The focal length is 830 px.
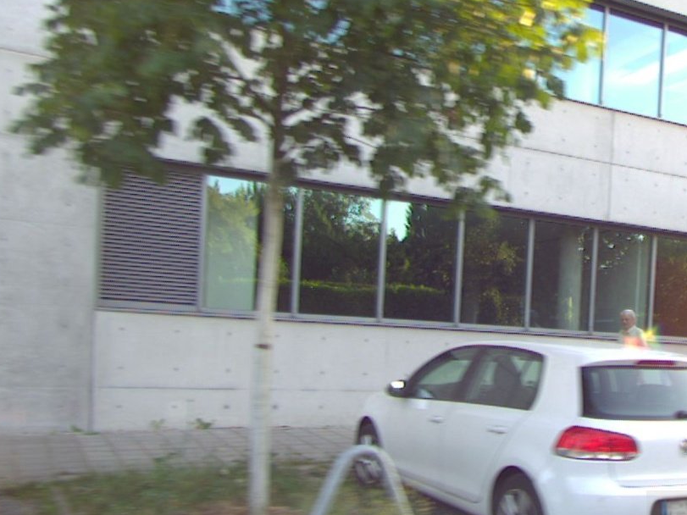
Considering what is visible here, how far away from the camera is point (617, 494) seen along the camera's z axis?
4.72 meters

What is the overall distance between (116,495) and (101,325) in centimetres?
411

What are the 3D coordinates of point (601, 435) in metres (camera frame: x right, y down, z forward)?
(1.58, 1.05, 4.91)

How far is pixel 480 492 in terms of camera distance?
5648mm

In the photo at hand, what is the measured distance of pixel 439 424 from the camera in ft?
20.5

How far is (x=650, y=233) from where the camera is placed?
1381 cm

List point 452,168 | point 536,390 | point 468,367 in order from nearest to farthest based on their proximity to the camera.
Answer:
point 452,168
point 536,390
point 468,367

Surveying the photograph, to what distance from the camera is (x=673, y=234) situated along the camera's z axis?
46.0 ft

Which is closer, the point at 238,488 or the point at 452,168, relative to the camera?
the point at 452,168

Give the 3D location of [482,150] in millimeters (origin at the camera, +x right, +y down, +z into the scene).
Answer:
(851, -630, 5123)

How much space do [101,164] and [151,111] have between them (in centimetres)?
56

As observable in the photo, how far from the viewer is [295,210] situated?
1173 cm

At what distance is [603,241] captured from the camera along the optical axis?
2133 cm

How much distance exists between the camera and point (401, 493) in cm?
726

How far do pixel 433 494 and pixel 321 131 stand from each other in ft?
9.26

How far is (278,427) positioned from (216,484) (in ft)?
11.9

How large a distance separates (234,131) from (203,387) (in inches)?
242

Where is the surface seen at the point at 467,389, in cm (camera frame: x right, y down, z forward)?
(92, 94, 614)

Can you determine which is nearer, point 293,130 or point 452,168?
point 452,168

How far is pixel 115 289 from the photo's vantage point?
10.9 metres

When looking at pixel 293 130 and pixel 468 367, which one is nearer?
pixel 293 130

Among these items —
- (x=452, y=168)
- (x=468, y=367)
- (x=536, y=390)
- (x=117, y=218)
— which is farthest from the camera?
(x=117, y=218)

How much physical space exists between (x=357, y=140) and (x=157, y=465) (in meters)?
3.34
